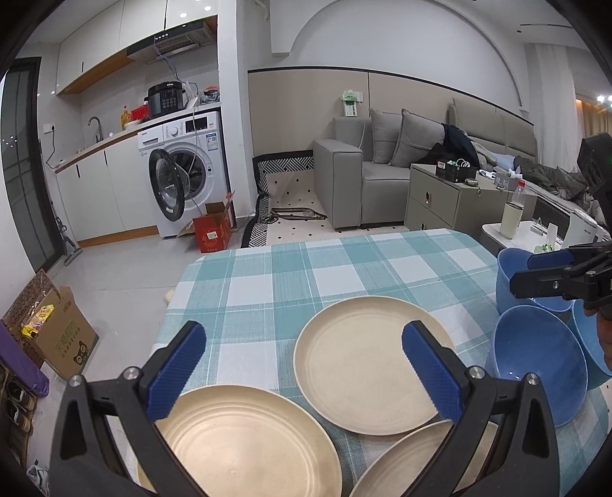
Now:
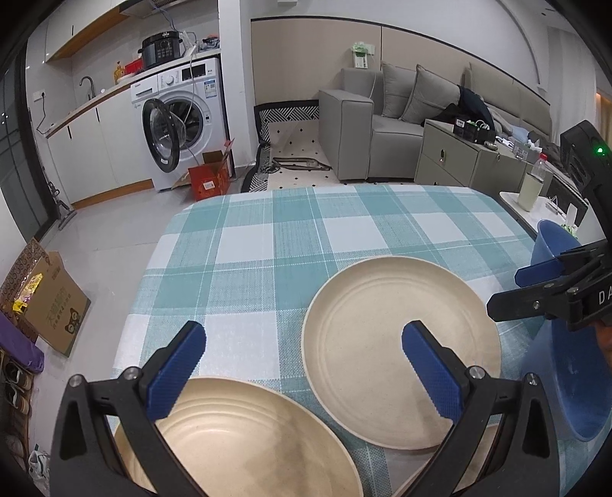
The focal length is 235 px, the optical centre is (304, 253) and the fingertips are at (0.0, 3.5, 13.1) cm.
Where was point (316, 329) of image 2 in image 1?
[305, 352]
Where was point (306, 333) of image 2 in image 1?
[297, 355]
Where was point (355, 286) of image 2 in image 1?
[336, 320]
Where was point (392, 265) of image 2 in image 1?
[367, 303]
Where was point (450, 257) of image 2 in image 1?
[419, 293]
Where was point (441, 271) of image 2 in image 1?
[409, 306]
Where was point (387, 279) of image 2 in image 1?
[362, 314]
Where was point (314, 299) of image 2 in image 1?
[303, 330]
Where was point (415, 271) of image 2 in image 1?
[386, 307]
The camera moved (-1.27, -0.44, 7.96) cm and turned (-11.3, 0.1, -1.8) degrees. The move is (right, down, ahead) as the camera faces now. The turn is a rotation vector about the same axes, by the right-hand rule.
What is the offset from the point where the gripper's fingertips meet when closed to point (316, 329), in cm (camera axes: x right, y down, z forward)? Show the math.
Same point in image 1: (305, 352)
Lens distortion: too large to triangulate
Depth by eye ≈ 20.4 cm
Right of the camera ≈ 1.1 cm
Down from the camera ≈ 6.8 cm
From the fingertips = (right, down, depth) − fingertips = (1.1, 6.8, 20.4) − (0.0, 3.5, 13.1) = (1.1, 3.3, 7.3) cm
If I closed now, would that point be between the fingertips? no
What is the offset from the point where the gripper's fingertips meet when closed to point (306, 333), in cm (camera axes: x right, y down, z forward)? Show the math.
Same point in image 1: (297, 355)
Lens distortion: too large to triangulate
Depth by eye ≈ 19.0 cm
Right of the camera ≈ 0.2 cm
Down from the camera ≈ 6.7 cm
From the fingertips = (right, down, depth) − fingertips = (0.2, 6.7, 19.0) − (0.0, 3.5, 13.1) = (0.2, 3.2, 5.9) cm
If I closed now, would that point be between the fingertips? no
